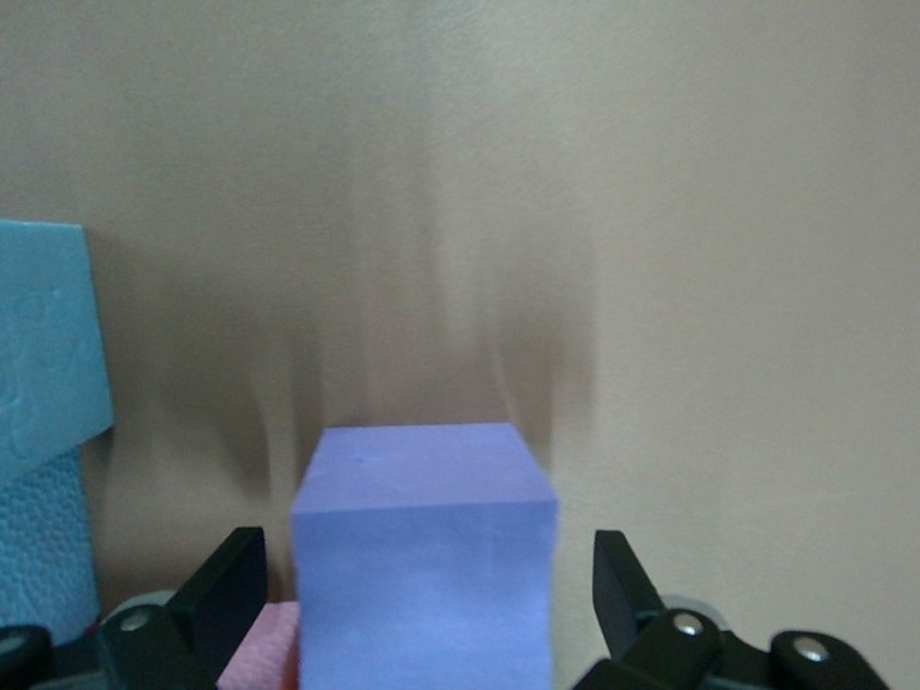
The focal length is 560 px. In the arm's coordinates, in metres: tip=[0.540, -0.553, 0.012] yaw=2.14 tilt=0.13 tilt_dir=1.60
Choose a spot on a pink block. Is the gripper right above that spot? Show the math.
Pink block: pixel (263, 664)
Spot straight below the gripper: (429, 561)
Error right in the image: about -0.049 m
Error up in the image: about -0.026 m
Image right, in the arm's axes = (cos(yaw), sin(yaw)) = (cos(2.14), sin(2.14)) = (-0.539, 0.842)
Image up, in the arm's axes = (-sin(yaw), cos(yaw)) = (-0.842, -0.539)
Move = error right * image right + error up * image up = -0.049 * (-0.539, 0.842) + (-0.026) * (-0.842, -0.539) = (0.048, -0.027) m
New position = tip + move = (0.540, -0.553) + (0.048, -0.027) = (0.588, -0.580) m
Distance to move = sqrt(0.048^2 + (-0.027)^2) = 0.055 m
Lined up (within 0.02 m)? 0.055 >= 0.02, so no
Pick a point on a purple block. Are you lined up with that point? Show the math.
Purple block: pixel (423, 525)
Spot straight below the gripper: (429, 561)
Error right in the image: about -0.003 m
Error up in the image: about 0.031 m
Image right, in the arm's axes = (cos(yaw), sin(yaw)) = (cos(2.14), sin(2.14)) = (-0.539, 0.842)
Image up, in the arm's axes = (-sin(yaw), cos(yaw)) = (-0.842, -0.539)
Move = error right * image right + error up * image up = -0.003 * (-0.539, 0.842) + 0.031 * (-0.842, -0.539) = (-0.024, -0.019) m
New position = tip + move = (0.540, -0.553) + (-0.024, -0.019) = (0.516, -0.572) m
Distance to move = sqrt((-0.024)^2 + (-0.019)^2) = 0.031 m
Lined up (within 0.02 m)? 0.031 >= 0.02, so no
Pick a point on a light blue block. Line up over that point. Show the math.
Light blue block: pixel (55, 403)
Spot straight below the gripper: (429, 561)
Error right in the image: about -0.095 m
Error up in the image: about 0.054 m
Image right, in the arm's axes = (cos(yaw), sin(yaw)) = (cos(2.14), sin(2.14)) = (-0.539, 0.842)
Image up, in the arm's axes = (-sin(yaw), cos(yaw)) = (-0.842, -0.539)
Move = error right * image right + error up * image up = -0.095 * (-0.539, 0.842) + 0.054 * (-0.842, -0.539) = (0.006, -0.109) m
New position = tip + move = (0.540, -0.553) + (0.006, -0.109) = (0.546, -0.662) m
Distance to move = sqrt(0.006^2 + (-0.109)^2) = 0.109 m
Lined up already (within 0.02 m)? 0.109 >= 0.02, so no
